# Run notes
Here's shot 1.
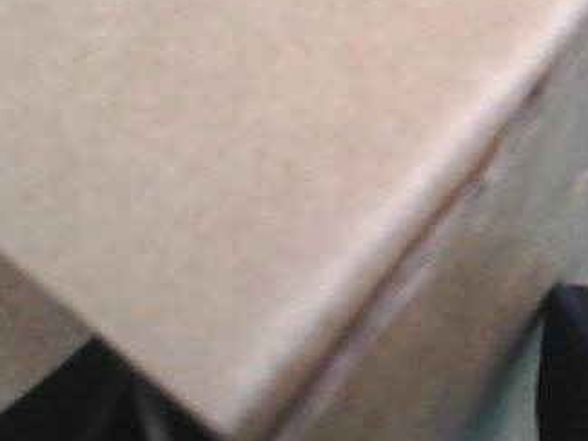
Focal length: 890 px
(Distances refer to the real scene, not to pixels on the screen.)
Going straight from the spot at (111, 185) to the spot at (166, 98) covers 0.3 inches.
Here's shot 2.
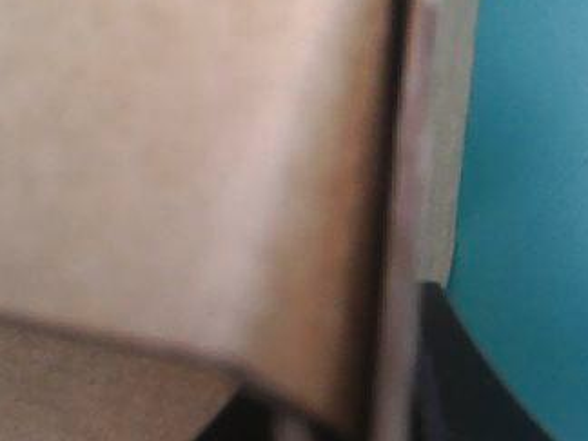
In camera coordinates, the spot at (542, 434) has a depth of 3.3 inches.
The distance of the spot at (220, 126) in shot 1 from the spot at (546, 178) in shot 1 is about 1.4 inches.
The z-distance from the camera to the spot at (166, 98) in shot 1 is 3.0 inches.
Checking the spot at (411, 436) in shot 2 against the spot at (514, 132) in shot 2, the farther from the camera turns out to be the spot at (514, 132) in shot 2.
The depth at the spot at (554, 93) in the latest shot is 9.1 inches.
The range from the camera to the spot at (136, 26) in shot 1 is 3.1 inches.
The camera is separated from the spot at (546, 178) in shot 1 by 3.5 inches.
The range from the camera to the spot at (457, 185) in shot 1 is 2.9 inches.
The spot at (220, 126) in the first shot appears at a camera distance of 2.9 inches.
